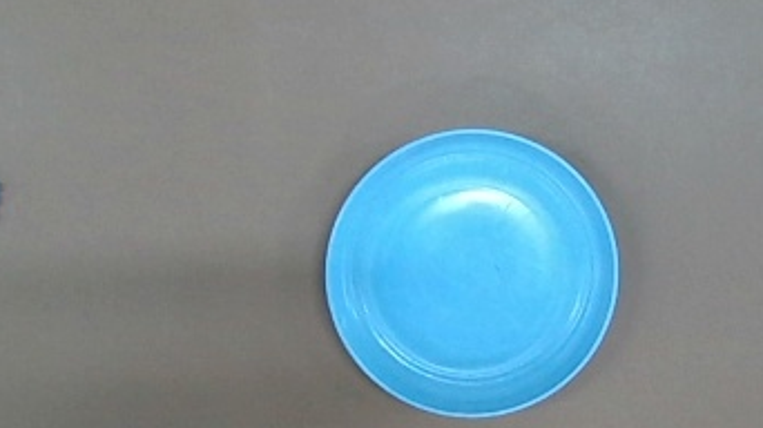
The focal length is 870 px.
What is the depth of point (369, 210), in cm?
59.2
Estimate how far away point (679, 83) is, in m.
0.58
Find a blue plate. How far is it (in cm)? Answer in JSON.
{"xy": [471, 261], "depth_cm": 60.4}
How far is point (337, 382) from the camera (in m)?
0.63
